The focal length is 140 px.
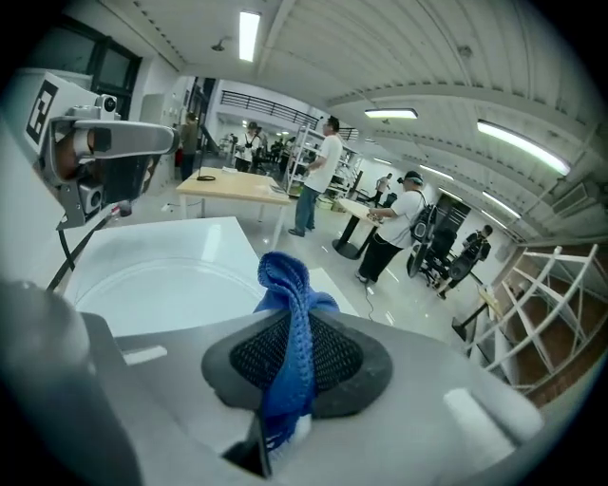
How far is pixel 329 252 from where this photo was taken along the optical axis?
2194 mm

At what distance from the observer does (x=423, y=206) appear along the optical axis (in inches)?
47.13

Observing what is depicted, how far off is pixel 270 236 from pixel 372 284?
1654 mm

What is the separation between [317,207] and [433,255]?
293.9 centimetres

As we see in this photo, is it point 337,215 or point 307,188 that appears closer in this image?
point 307,188

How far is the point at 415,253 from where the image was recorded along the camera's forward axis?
49.99 inches

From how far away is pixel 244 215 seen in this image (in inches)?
90.03

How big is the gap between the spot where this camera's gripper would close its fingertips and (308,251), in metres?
1.96

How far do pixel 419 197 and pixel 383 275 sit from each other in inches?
55.82

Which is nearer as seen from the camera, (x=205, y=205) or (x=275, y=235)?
(x=275, y=235)

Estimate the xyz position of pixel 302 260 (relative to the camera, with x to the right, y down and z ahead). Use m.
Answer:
(-0.001, 0.284, 1.855)

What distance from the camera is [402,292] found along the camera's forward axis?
1922 mm

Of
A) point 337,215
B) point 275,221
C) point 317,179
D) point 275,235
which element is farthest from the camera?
point 337,215

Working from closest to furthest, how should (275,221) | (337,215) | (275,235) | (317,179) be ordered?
(275,235)
(317,179)
(275,221)
(337,215)

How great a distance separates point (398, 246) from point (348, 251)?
3.184 feet

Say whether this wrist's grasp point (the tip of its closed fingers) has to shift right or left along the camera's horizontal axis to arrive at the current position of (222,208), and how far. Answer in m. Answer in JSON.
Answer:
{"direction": "left", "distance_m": 1.378}

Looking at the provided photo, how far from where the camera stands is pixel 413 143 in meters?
2.74

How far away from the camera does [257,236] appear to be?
1.98m

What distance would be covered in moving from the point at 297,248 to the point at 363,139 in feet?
13.50

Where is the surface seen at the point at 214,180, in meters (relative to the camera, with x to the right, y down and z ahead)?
(-0.858, -0.566, 1.204)

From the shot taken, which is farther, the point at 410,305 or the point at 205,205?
the point at 205,205

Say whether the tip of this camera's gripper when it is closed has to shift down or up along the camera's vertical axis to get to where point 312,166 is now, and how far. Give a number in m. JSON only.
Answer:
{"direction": "up", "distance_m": 1.020}

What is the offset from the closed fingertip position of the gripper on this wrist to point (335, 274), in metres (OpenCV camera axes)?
(0.446, 0.422, 1.725)

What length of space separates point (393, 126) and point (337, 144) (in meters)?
2.65

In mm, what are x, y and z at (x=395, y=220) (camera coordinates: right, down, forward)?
(1004, -197, 1378)

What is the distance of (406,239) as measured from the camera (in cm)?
137.6

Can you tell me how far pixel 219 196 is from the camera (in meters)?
1.04
